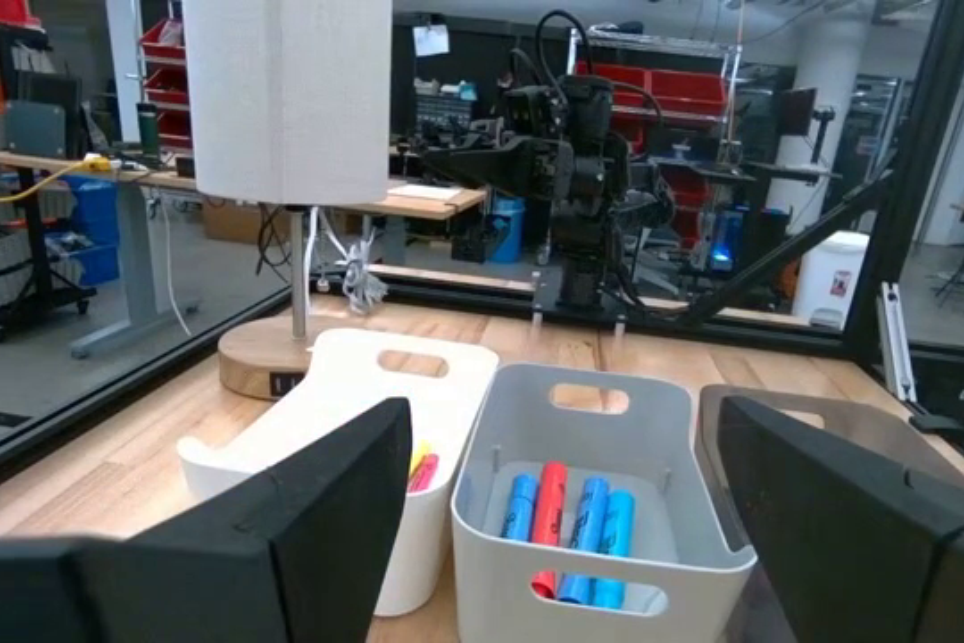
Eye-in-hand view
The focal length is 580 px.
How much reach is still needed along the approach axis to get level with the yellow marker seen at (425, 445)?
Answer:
Something like 0.281 meters.
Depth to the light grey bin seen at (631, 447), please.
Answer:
Around 0.426 meters.
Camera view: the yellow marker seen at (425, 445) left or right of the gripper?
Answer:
My answer: left.
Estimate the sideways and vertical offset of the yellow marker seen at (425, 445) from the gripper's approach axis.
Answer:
The gripper should go 0.081 meters to the left and 0.176 meters down.
